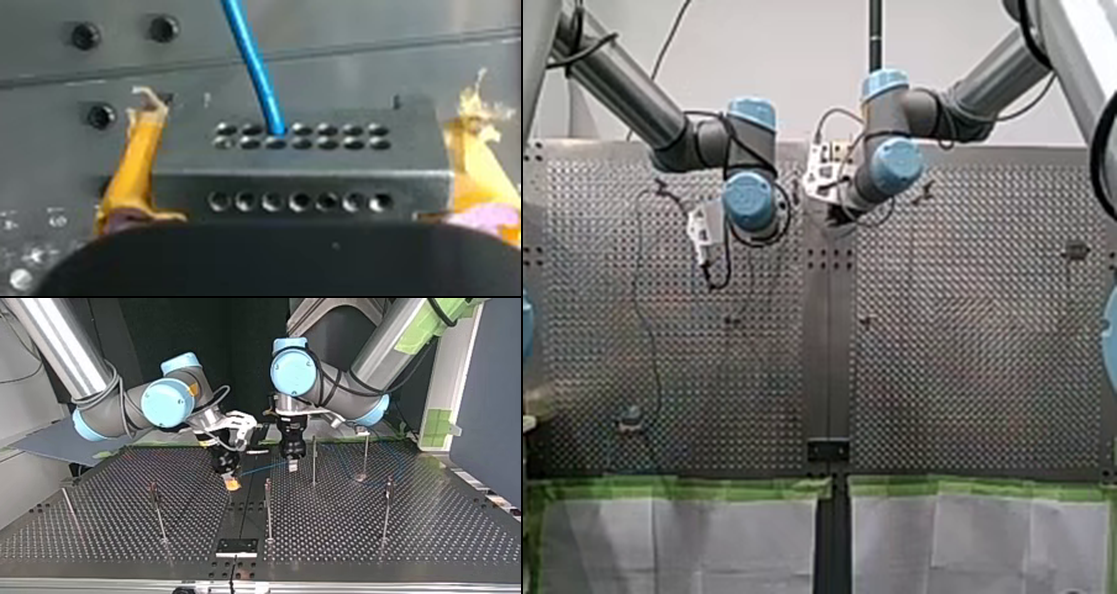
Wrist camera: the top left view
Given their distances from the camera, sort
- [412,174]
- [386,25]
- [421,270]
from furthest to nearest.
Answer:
[386,25]
[412,174]
[421,270]

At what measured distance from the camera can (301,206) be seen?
0.376 ft

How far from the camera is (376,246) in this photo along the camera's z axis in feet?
0.275

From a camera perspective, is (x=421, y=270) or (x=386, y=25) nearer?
(x=421, y=270)

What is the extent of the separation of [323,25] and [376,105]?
3.5 centimetres

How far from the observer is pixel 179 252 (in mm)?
84

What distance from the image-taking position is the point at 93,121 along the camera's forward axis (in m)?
0.310

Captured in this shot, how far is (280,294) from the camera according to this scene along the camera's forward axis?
0.078m

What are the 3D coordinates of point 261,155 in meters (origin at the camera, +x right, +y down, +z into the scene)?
(0.000, 0.001, 0.116)

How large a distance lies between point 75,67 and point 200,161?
7.93 inches

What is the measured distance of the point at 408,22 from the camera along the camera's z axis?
0.274 meters

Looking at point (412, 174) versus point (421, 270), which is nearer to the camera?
point (421, 270)

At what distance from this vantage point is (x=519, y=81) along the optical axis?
0.892 ft

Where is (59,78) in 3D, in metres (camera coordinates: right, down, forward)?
(-0.077, -0.027, 0.308)

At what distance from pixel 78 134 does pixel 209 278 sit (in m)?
0.242

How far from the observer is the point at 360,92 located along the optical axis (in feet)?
0.933

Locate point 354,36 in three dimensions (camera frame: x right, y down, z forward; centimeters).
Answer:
(3.3, -4.0, 27.9)

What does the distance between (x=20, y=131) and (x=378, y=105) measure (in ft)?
0.463

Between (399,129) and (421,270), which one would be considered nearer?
(421,270)

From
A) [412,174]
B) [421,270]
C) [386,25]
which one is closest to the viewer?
[421,270]

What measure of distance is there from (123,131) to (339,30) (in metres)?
0.092

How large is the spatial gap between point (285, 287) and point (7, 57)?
0.838 feet

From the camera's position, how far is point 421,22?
27.3cm
